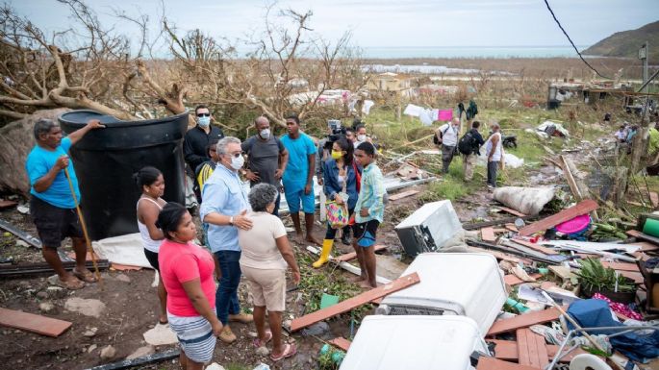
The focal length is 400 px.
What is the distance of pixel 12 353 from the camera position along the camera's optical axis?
3.32 meters

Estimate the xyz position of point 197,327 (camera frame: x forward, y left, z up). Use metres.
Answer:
(2.60, 0.86, -0.93)

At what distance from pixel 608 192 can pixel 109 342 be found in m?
8.92

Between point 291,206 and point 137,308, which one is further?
point 291,206

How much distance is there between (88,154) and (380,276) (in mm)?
3869

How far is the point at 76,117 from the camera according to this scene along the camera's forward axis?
16.4 feet

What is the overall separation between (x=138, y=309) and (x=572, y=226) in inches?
269

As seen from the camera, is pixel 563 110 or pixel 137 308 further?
pixel 563 110

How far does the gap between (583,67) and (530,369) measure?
59158 millimetres

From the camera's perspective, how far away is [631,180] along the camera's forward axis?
906cm

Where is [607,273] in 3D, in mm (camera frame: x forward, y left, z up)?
(5031, -3528, -1123)

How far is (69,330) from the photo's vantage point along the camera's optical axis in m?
3.62

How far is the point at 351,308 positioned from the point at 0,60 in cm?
807

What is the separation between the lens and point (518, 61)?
73.3m

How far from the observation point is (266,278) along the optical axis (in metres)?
3.14

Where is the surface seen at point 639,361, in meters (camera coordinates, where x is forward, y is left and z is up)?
(3.41, -2.66, -1.52)

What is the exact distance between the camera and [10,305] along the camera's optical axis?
3.91 meters

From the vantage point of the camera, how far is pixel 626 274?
529 cm

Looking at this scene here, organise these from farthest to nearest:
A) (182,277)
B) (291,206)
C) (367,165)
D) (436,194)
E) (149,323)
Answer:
(436,194)
(291,206)
(367,165)
(149,323)
(182,277)

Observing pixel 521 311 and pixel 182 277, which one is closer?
pixel 182 277

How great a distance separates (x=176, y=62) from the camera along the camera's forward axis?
9.40m

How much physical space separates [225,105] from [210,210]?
6656mm

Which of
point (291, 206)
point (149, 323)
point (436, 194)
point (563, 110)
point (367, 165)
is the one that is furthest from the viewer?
point (563, 110)
